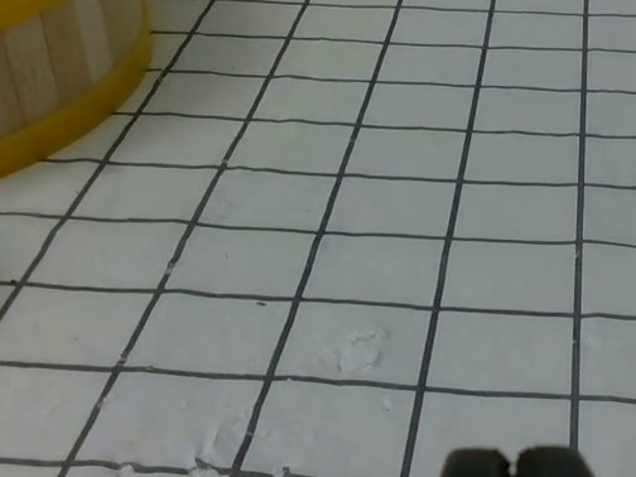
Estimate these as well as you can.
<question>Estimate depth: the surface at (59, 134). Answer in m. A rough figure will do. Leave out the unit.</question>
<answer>0.48</answer>
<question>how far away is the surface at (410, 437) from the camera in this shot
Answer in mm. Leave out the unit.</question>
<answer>331</answer>
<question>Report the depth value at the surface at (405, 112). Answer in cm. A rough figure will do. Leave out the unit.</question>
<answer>49</answer>
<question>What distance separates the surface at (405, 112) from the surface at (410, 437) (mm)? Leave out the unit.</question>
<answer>193</answer>
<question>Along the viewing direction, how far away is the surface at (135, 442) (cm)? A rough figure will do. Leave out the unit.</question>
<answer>34</answer>
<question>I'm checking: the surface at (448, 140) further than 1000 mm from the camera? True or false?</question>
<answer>false</answer>
